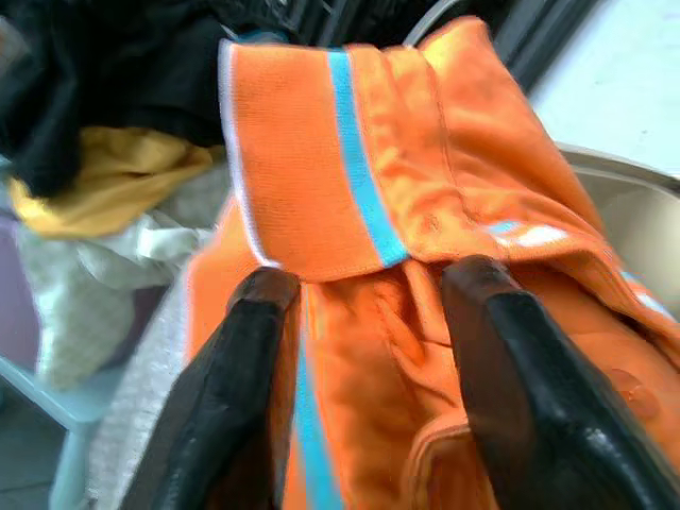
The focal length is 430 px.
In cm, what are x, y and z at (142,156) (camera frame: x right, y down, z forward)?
(-17.4, -8.2, 37.9)

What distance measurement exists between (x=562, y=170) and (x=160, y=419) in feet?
0.501

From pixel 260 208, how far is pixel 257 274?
0.044 m

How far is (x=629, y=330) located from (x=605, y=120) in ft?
1.899

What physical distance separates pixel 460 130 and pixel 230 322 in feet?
0.365

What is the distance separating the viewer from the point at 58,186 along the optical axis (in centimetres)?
34.8

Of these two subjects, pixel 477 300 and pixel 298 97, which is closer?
pixel 477 300

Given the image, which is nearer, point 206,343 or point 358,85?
point 206,343

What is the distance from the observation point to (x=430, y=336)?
111 millimetres

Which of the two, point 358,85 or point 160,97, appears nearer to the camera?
point 358,85

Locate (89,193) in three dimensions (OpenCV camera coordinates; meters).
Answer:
(-0.214, -0.048, 0.367)

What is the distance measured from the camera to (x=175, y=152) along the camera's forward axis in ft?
1.291

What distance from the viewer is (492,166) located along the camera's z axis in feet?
0.496

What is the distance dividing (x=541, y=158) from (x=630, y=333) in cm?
6.6

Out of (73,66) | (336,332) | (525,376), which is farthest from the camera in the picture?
(73,66)

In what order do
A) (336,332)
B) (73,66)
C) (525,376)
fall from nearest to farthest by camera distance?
(525,376)
(336,332)
(73,66)

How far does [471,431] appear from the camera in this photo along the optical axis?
8.2 centimetres

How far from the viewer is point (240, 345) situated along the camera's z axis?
0.214ft

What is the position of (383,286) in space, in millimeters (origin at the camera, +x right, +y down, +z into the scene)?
(12, 11, 126)

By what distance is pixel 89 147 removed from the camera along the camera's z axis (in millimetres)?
364

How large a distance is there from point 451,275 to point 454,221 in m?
0.037

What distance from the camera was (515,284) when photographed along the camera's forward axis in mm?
83

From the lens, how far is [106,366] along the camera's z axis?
0.488m
